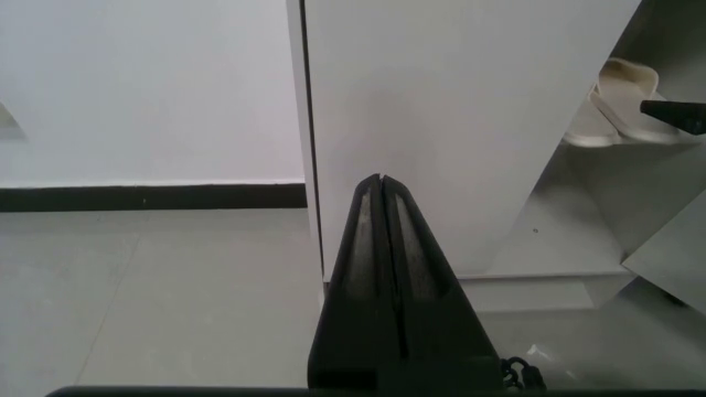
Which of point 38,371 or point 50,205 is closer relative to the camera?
point 38,371

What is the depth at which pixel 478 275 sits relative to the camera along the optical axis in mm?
475

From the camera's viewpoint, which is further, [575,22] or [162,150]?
[162,150]

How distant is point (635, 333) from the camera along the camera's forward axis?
56.5 centimetres

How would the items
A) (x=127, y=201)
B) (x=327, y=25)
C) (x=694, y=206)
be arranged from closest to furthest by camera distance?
(x=327, y=25) → (x=694, y=206) → (x=127, y=201)

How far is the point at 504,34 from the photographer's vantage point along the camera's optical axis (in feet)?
0.759

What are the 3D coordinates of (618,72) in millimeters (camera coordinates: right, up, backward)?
(319, 155, -421)

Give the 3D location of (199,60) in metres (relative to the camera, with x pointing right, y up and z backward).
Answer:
(-0.202, 0.188, -0.472)

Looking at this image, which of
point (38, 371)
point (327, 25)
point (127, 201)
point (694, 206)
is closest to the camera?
point (327, 25)

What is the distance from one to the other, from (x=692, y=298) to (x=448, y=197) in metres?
0.347

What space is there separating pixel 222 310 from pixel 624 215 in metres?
0.602

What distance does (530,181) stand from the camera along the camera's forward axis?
0.336 metres

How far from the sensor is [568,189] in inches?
22.01

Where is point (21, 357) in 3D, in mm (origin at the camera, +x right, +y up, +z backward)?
(-476, -226, -509)

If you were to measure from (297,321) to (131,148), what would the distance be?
0.379 meters

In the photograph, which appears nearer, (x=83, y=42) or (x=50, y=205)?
(x=83, y=42)

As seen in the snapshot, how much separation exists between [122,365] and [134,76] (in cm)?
40.8

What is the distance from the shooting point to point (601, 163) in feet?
1.729

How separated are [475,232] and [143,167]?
0.530 meters

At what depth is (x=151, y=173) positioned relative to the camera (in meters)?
0.601

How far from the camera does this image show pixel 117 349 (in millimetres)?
518

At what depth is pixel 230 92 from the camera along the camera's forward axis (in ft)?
1.654

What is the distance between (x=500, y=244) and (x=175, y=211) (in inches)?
21.92
